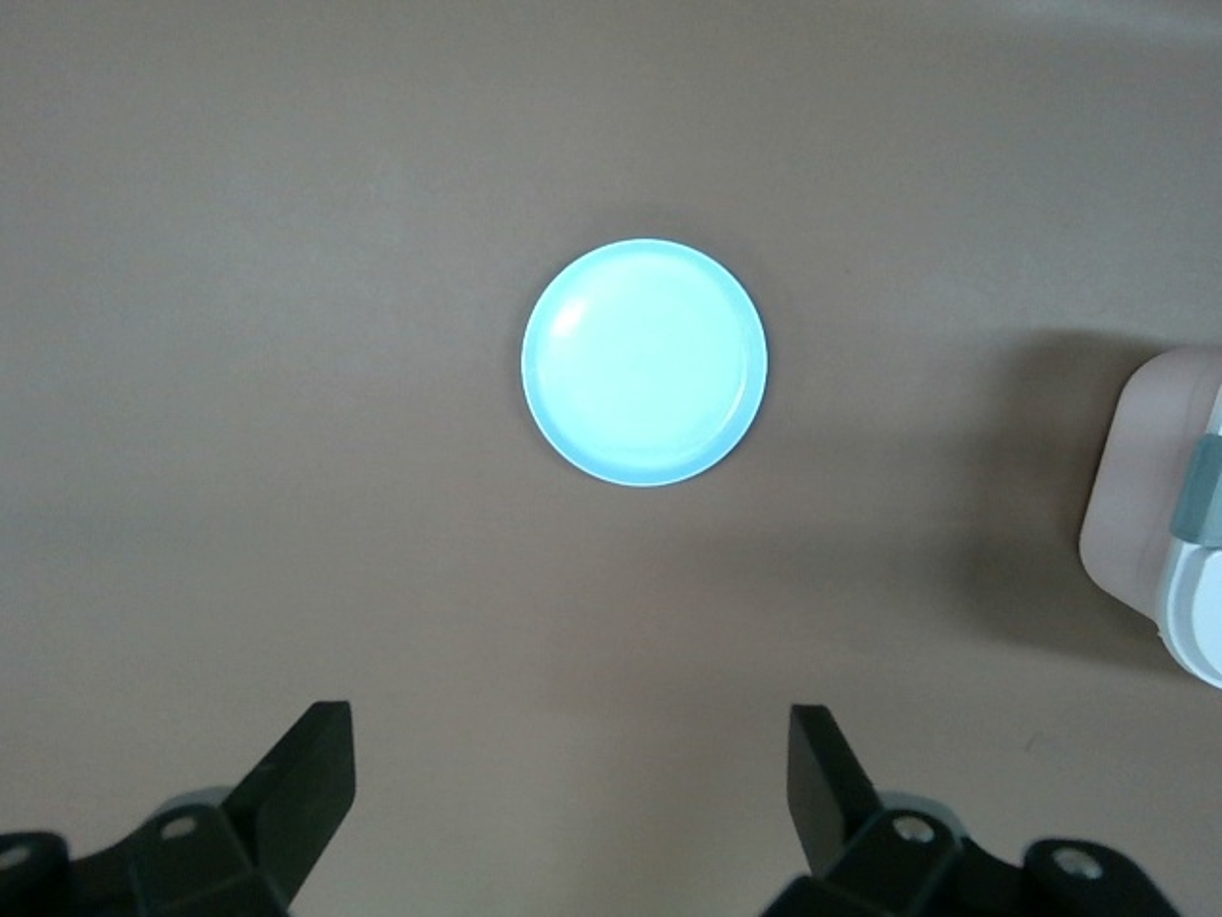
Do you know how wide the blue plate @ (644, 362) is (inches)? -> 7.5 in
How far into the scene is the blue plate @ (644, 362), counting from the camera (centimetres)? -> 57.6 cm
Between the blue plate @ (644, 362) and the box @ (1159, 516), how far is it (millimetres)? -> 366 mm
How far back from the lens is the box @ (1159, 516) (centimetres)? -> 48.0 cm
